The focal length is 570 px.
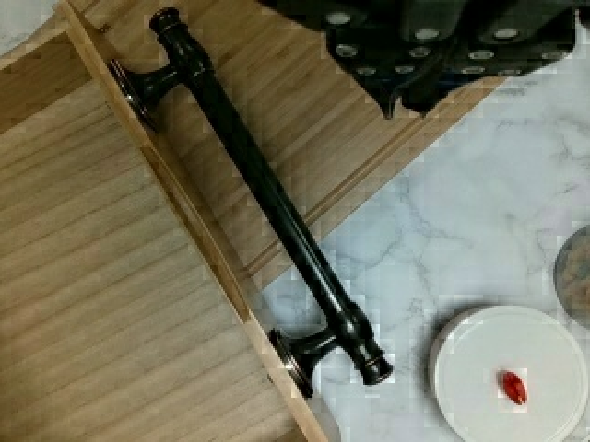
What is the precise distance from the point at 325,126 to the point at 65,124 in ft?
0.731

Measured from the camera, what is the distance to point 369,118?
0.485m

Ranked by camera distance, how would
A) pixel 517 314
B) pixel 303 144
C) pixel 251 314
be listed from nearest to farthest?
pixel 251 314 → pixel 517 314 → pixel 303 144

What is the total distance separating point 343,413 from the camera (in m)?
0.492

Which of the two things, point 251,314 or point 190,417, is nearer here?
point 251,314

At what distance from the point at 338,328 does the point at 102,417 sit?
226 mm

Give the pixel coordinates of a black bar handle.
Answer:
[262, 194]

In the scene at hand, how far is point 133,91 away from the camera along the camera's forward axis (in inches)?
16.10

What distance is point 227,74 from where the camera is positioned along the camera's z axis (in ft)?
1.604

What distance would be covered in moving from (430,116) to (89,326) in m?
0.340

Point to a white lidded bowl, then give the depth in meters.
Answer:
(509, 382), 0.435 meters

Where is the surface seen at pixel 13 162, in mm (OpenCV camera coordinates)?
(-241, -50, 487)

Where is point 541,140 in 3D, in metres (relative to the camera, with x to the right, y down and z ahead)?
(0.212, -0.069, 0.493)

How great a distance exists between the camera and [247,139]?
0.422m

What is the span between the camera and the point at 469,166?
0.493 m

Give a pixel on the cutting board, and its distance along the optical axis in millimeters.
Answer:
(299, 118), 486 millimeters

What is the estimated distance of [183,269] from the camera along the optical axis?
0.480 meters

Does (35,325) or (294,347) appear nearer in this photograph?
(294,347)

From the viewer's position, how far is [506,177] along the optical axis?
492mm

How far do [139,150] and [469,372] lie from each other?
297mm
